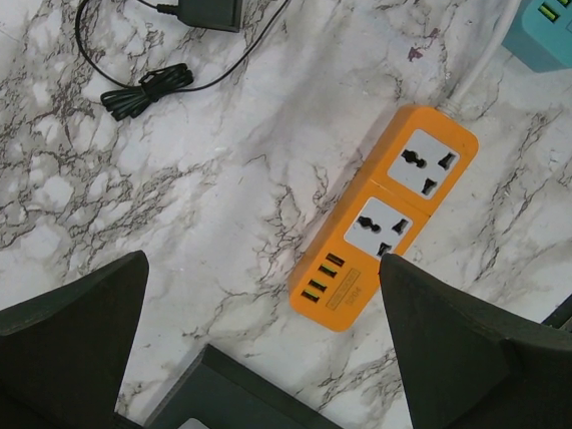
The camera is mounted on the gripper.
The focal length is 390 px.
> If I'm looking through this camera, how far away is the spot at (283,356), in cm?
Around 32.0 cm
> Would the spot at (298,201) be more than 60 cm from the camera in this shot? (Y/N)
N
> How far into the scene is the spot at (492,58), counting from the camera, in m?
Around 0.254 m
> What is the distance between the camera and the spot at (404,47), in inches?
Around 10.0 in
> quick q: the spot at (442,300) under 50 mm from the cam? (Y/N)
N
